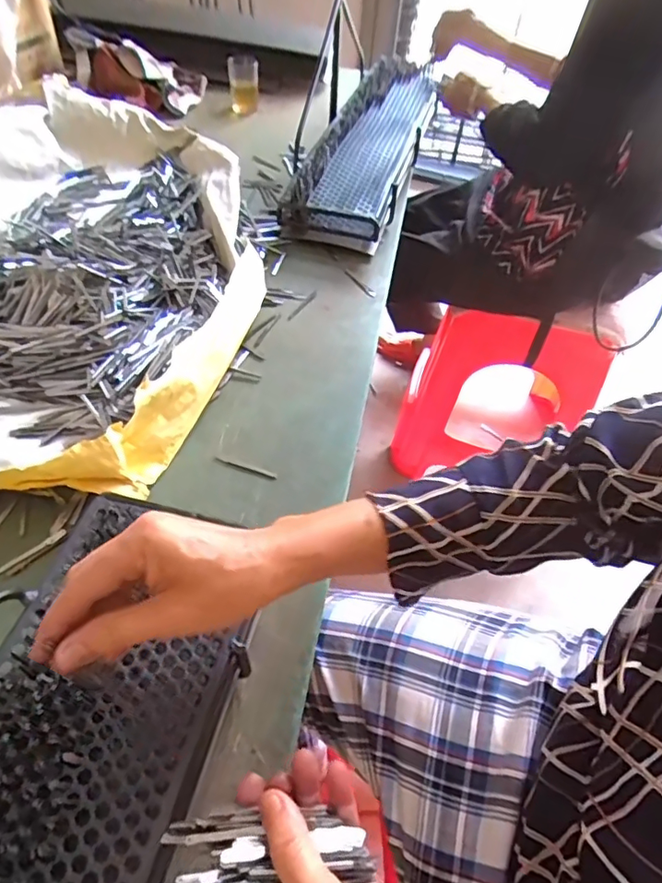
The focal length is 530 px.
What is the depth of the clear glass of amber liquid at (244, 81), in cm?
105.5
